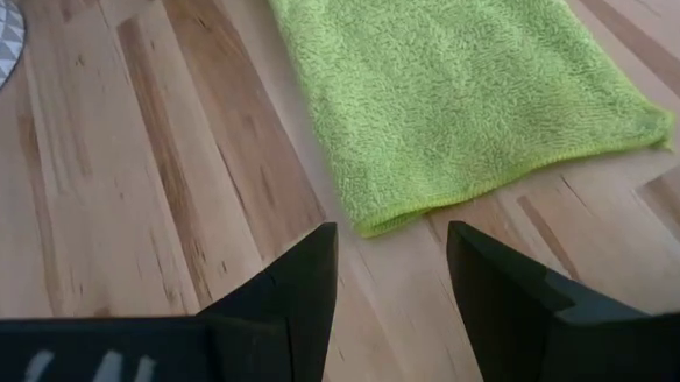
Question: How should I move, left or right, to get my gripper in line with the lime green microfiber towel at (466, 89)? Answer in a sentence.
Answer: The lime green microfiber towel at (466, 89) lies to the gripper's right.

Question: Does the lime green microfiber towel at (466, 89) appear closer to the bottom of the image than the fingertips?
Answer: No.

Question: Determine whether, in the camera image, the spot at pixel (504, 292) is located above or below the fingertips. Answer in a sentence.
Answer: In the camera image, the spot at pixel (504, 292) is below the fingertips.

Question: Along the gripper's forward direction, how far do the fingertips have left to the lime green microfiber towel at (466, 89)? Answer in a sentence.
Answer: Looking down the gripper's axis, the fingertips are behind the lime green microfiber towel at (466, 89) by 11.8 centimeters.

